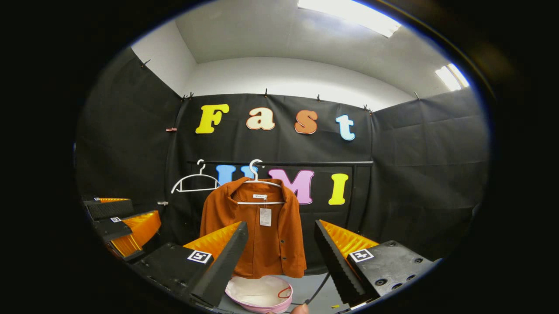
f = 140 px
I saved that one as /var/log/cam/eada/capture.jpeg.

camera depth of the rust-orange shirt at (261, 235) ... 21.0 inches.
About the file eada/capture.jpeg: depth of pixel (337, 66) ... 71.8 inches.
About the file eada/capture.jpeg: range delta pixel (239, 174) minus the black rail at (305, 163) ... 22.0 inches.
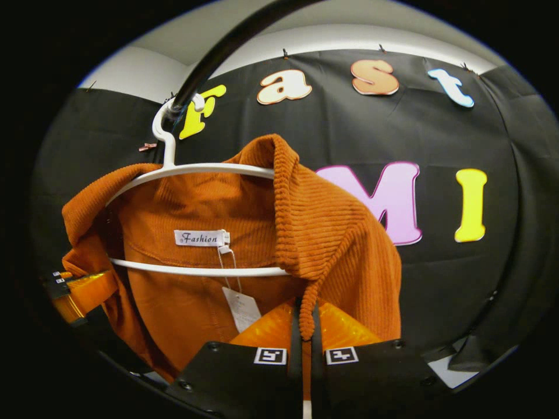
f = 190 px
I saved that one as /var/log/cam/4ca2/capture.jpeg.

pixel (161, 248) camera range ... 6.0 inches.
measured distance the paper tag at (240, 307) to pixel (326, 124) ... 26.1 inches.
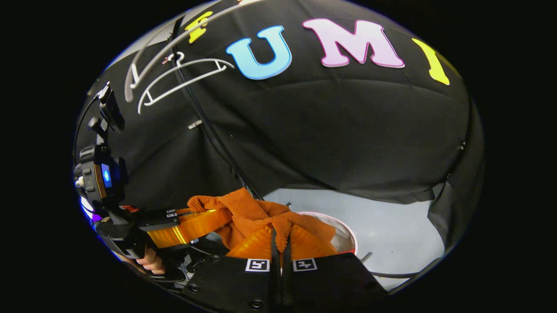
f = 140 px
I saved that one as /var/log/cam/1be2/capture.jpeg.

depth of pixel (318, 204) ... 45.8 inches.
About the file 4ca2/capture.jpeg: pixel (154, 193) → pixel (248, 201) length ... 3.9 inches.
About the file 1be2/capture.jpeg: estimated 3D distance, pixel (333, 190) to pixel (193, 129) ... 51.3 inches.
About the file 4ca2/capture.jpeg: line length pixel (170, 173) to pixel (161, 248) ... 3.3 inches.
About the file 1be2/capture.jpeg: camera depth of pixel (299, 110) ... 24.1 inches.
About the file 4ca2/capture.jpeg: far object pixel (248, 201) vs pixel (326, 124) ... Pixel (326, 124).
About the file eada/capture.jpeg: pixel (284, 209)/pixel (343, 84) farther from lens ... Pixel (343, 84).
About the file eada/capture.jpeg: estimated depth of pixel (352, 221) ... 41.5 inches.
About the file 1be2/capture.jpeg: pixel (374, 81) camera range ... 14.1 inches.
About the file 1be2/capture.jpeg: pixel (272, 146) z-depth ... 36.4 inches.
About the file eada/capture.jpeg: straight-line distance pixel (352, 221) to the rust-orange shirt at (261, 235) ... 37.5 inches.
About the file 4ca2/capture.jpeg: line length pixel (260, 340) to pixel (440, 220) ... 26.2 inches.
